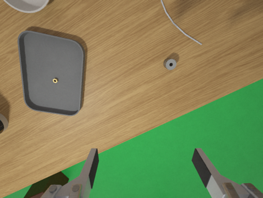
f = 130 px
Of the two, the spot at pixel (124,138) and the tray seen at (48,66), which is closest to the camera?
the tray seen at (48,66)
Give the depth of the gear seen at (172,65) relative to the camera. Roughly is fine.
32 cm
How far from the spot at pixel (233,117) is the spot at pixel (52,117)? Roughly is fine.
160 cm
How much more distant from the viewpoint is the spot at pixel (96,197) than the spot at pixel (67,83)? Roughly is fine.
140 cm
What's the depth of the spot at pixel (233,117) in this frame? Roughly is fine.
135 cm
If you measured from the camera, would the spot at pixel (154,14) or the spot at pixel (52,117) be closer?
the spot at pixel (154,14)
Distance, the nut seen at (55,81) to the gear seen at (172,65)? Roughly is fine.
29 cm
